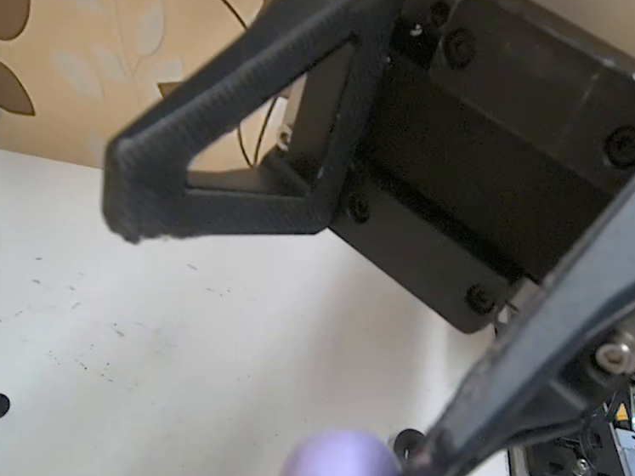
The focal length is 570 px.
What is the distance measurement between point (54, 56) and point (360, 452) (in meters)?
0.83

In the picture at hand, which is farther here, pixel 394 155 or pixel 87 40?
pixel 87 40

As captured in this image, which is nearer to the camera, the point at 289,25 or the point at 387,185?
the point at 289,25

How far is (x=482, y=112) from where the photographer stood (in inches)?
5.08

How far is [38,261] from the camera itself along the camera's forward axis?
0.57 meters

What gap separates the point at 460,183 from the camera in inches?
5.54

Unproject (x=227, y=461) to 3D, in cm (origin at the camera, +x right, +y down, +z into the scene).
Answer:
(-6.3, 14.8, 38.9)

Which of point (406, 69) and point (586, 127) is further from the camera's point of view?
point (406, 69)

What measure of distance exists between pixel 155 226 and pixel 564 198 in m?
0.09

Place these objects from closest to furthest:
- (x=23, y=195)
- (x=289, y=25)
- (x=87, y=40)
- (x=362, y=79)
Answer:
(x=289, y=25) → (x=362, y=79) → (x=23, y=195) → (x=87, y=40)

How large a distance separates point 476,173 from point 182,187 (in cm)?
7.2

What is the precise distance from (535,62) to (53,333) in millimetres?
465

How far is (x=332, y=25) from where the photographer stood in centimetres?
11.3

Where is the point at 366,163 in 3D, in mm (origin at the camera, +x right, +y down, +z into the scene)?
(14, -18, 155)

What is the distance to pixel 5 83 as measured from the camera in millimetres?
825

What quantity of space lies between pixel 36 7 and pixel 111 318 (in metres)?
0.46

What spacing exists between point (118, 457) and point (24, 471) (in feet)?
0.19

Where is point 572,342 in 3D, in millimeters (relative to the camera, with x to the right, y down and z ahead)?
(36, 14, 78)

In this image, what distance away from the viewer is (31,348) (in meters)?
0.47

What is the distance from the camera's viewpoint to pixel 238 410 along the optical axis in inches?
16.98

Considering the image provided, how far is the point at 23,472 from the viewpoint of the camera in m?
0.37

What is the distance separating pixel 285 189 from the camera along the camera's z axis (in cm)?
13.8

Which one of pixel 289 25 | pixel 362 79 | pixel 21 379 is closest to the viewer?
pixel 289 25
